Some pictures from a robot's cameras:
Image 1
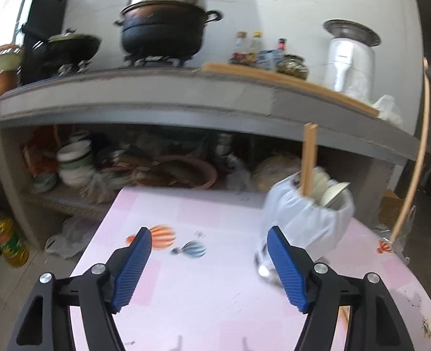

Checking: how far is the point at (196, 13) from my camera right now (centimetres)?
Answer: 42.0 cm
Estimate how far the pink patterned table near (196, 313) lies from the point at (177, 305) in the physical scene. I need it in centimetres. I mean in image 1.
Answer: 3.1 cm
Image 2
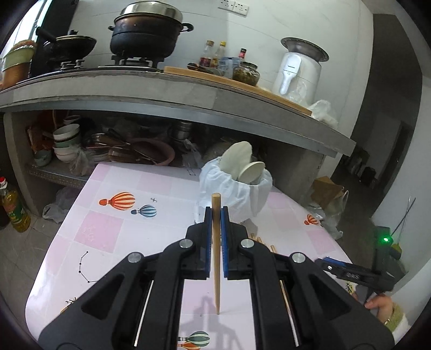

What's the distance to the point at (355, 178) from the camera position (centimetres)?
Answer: 323.2 cm
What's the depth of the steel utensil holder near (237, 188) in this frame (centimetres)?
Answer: 26.2 cm
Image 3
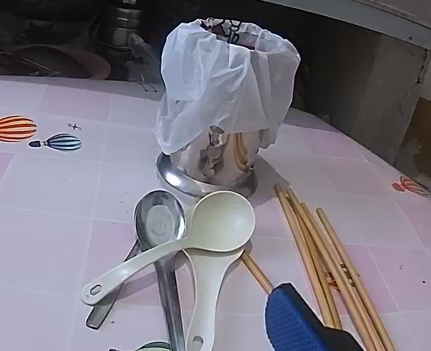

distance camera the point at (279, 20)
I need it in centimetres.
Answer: 103.0 cm
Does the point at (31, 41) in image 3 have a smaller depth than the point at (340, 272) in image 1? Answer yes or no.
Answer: No
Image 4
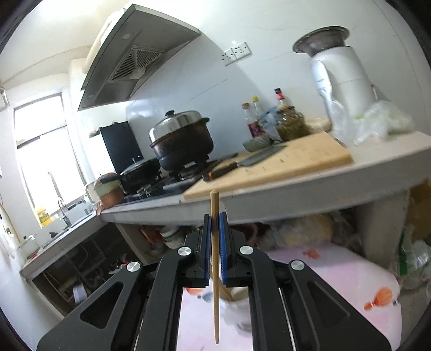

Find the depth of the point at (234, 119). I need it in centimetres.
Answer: 86.9 cm
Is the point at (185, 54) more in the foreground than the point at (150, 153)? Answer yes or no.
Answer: Yes
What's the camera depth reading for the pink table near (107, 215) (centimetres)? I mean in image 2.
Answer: 30.9 cm
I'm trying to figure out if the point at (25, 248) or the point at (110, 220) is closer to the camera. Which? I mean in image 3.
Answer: The point at (25, 248)
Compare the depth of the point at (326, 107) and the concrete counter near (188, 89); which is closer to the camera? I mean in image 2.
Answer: The concrete counter near (188, 89)
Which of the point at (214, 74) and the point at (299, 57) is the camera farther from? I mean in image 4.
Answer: The point at (214, 74)
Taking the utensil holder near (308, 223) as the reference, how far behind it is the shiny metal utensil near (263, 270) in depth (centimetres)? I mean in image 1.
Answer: 9.3 cm
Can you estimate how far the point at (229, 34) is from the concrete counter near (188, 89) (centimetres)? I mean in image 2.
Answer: 68.1 cm
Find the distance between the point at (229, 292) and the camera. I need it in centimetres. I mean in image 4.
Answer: 26.9 cm
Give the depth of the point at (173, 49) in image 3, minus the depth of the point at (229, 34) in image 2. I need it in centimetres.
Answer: -29.5 cm
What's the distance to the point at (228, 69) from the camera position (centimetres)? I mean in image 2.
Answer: 68.5 cm
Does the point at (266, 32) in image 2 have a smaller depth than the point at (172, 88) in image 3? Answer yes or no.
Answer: No
